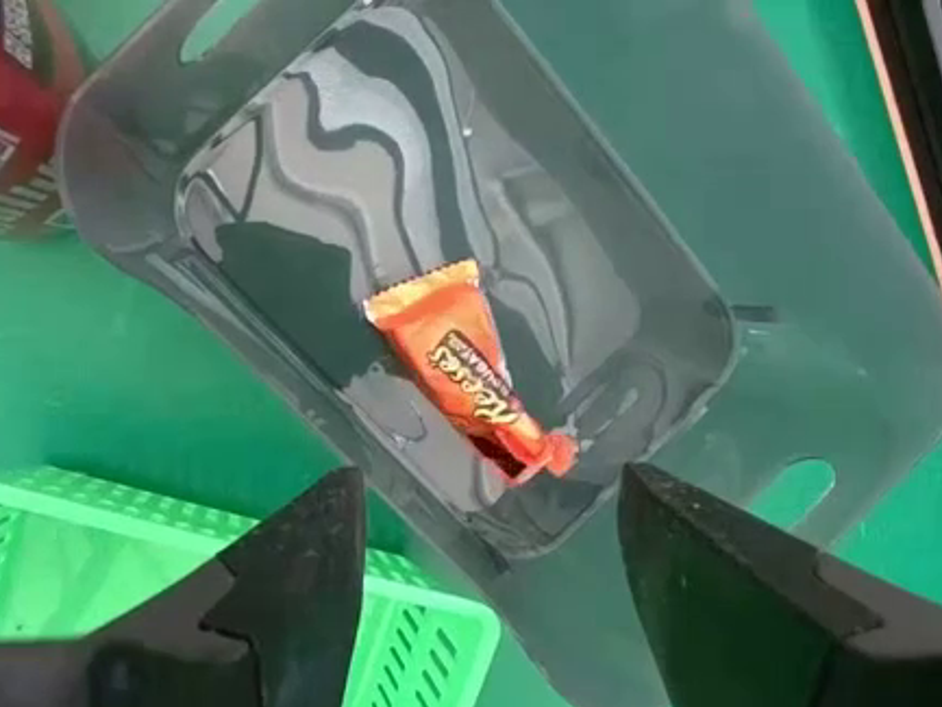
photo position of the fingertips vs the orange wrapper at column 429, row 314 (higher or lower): lower
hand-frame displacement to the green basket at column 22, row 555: left: 133 millimetres, down: 70 millimetres and forward: 91 millimetres
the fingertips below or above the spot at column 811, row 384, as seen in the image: below
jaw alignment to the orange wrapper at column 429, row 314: left: 6 millimetres and up: 2 millimetres
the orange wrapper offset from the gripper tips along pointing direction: 112 millimetres
